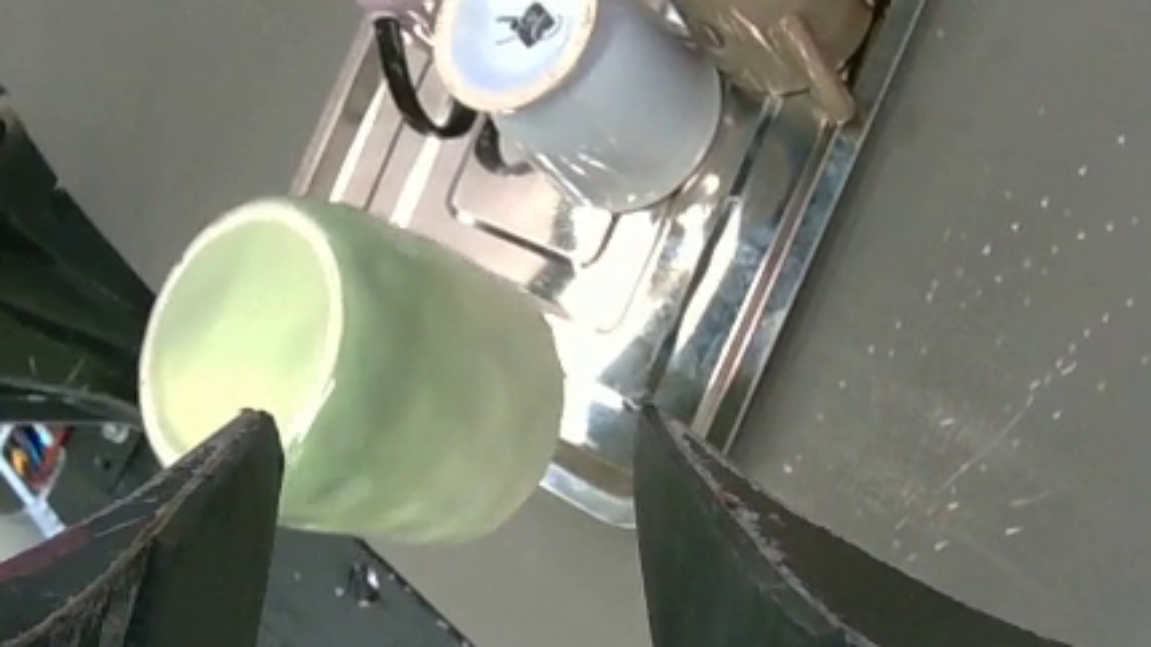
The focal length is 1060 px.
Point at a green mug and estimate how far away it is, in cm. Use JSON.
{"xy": [403, 369], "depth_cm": 25.2}
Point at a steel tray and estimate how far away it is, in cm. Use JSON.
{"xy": [664, 296], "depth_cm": 42.0}
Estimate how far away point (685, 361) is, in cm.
40.9
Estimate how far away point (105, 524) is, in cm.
10.0
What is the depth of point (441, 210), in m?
0.489
